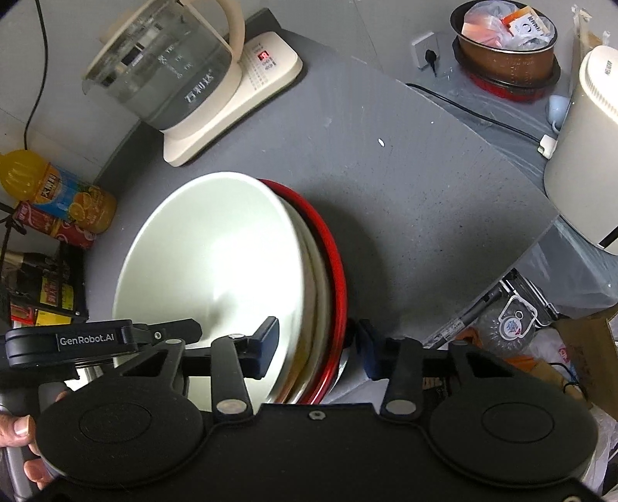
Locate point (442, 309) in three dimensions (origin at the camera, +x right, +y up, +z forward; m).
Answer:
(0.079, -0.032, 0.166)

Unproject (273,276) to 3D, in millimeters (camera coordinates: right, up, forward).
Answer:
(-27, -11, 178)

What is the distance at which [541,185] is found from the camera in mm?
342

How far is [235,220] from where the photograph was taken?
0.17 metres

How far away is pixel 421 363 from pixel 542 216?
6.07 inches

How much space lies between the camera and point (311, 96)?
26.9 cm

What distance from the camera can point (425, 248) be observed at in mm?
181

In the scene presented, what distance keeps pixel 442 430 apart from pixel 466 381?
0.068ft

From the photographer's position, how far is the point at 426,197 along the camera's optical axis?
190 mm

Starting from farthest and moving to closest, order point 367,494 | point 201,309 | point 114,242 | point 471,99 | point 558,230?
point 471,99 > point 114,242 > point 558,230 > point 201,309 > point 367,494

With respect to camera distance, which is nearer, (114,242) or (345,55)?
(345,55)

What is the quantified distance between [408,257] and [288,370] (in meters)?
0.12

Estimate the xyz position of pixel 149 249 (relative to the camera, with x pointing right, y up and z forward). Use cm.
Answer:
(-10.9, 0.6, 16.3)

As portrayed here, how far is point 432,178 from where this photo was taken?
191mm

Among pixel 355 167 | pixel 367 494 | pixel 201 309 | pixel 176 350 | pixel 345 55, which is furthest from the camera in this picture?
pixel 345 55

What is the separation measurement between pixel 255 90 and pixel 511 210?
277 millimetres

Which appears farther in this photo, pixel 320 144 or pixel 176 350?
pixel 320 144

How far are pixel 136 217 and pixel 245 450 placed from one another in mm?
417

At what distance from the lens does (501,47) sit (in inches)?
12.18

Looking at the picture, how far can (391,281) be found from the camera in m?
0.18

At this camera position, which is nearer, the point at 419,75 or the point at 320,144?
the point at 320,144

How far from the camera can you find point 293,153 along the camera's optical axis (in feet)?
0.83

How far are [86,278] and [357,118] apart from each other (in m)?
0.53
